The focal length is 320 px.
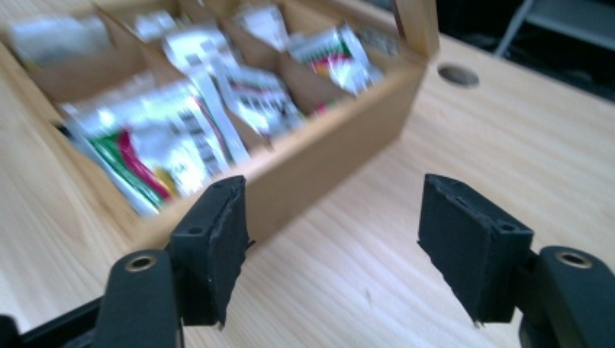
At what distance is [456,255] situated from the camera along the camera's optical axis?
0.264ft

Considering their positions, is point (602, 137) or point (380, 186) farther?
point (602, 137)

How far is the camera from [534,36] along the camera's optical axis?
1.743 m

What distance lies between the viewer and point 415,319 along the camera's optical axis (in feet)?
0.604

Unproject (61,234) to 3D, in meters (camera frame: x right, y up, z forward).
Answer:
(-0.157, -0.039, 0.200)

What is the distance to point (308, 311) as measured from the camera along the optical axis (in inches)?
7.19

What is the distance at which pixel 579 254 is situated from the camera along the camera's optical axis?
0.209 feet

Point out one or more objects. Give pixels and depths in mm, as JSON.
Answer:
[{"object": "box wall", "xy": [334, 154], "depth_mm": 204}]

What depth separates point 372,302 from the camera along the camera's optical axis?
0.189m

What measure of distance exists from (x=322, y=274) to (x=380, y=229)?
0.179ft

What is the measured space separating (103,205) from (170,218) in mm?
29

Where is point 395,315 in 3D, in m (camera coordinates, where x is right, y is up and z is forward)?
(0.052, -0.083, 0.185)

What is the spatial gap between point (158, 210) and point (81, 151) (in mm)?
57

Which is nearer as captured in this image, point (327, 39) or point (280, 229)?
point (280, 229)

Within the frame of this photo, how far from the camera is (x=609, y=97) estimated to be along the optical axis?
1.615 metres

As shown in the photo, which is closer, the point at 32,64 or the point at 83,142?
the point at 83,142

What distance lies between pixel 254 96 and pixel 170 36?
8.7 centimetres

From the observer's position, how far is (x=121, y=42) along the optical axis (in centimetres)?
24.1
